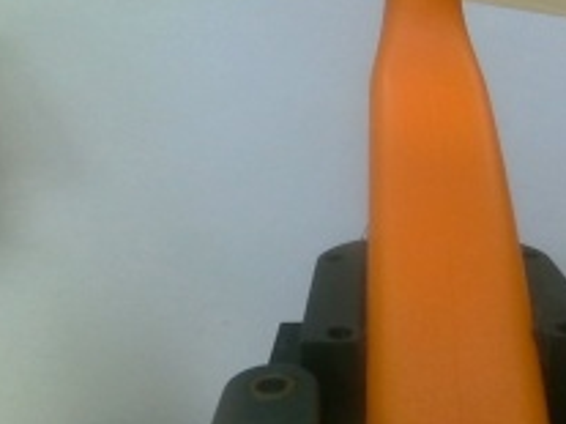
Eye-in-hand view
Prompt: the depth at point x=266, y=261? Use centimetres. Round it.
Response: Looks like 23 cm.

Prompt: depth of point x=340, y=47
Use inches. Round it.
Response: Depth: 13 in.

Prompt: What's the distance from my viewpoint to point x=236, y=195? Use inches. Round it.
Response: Approximately 10 in.

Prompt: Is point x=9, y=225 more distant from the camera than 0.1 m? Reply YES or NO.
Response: YES

